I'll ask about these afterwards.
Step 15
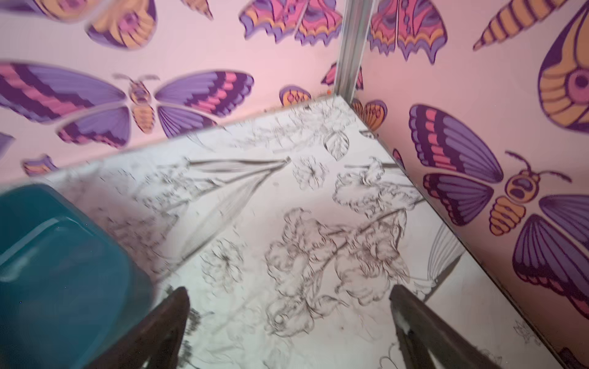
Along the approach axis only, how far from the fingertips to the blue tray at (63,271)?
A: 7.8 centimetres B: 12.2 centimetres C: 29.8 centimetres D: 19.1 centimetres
B
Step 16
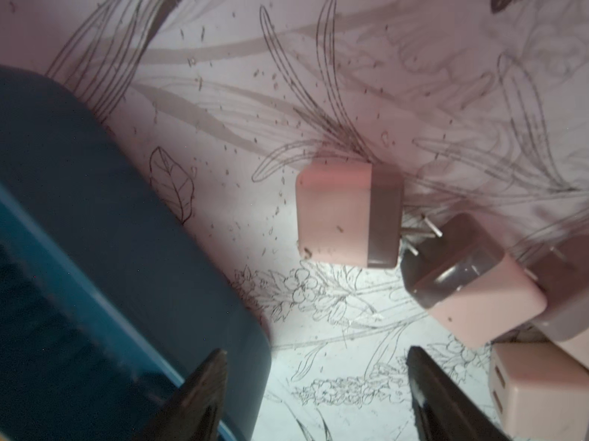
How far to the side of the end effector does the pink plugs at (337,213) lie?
0.7 centimetres right
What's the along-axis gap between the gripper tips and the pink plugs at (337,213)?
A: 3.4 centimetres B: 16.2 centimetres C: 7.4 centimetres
A
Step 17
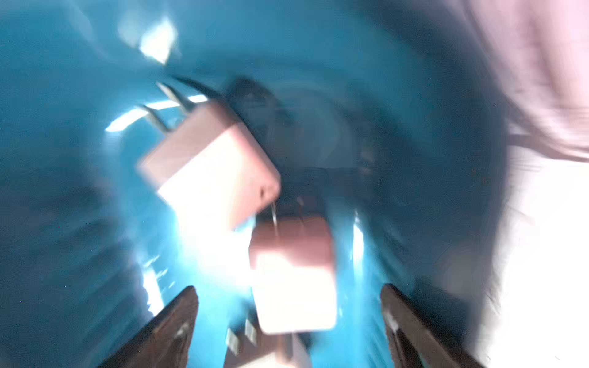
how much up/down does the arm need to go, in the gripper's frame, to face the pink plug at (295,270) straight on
1.0 centimetres up
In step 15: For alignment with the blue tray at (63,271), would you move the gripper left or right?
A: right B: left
B
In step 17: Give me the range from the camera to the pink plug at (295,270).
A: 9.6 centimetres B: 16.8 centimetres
A
